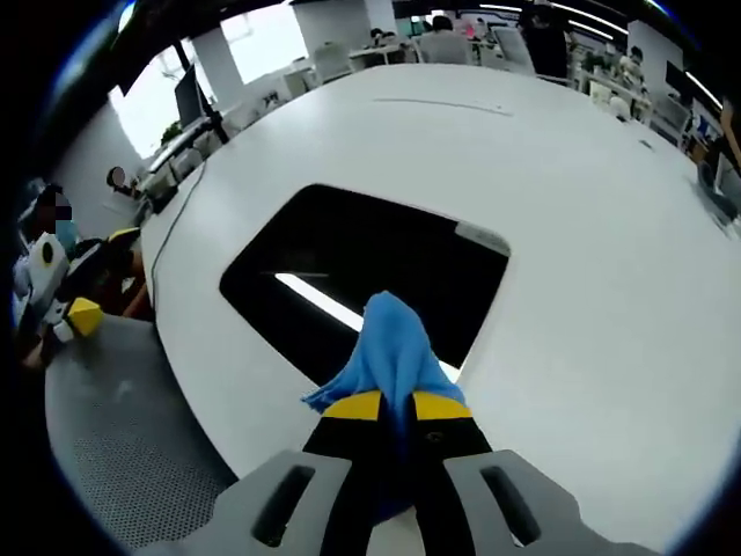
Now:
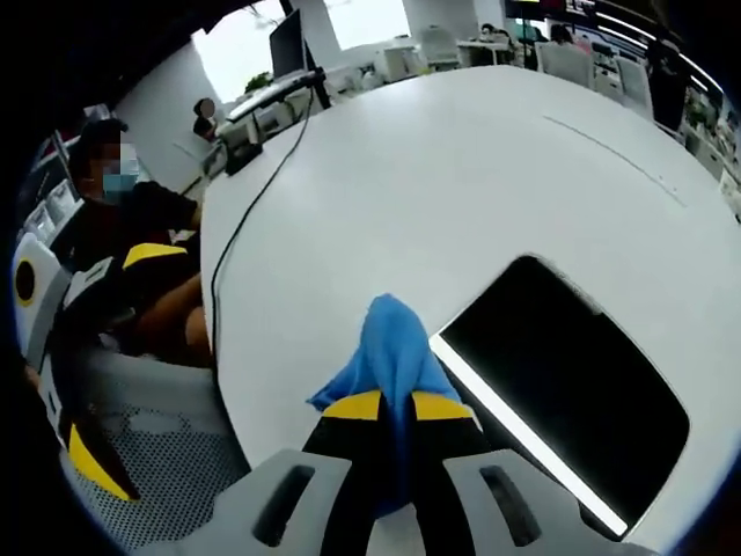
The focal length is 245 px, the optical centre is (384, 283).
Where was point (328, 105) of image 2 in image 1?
[227, 140]
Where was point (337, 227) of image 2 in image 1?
[217, 215]
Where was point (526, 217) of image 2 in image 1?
[320, 167]
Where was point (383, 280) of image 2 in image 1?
[235, 228]
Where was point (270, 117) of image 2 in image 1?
[187, 164]
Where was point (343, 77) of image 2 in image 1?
[249, 110]
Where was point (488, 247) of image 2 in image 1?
[290, 191]
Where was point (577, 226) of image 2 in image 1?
[358, 158]
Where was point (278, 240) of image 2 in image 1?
[188, 235]
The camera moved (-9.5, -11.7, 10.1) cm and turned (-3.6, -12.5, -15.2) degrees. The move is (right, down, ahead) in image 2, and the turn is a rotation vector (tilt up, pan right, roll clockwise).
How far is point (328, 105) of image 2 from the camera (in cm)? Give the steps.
Match in image 1: (227, 140)
Lens distortion: too large to triangulate
Depth by eye ≈ 68.0 cm
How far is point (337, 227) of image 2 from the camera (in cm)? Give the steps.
Match in image 1: (217, 215)
Lens distortion: too large to triangulate
Depth by eye ≈ 21.6 cm
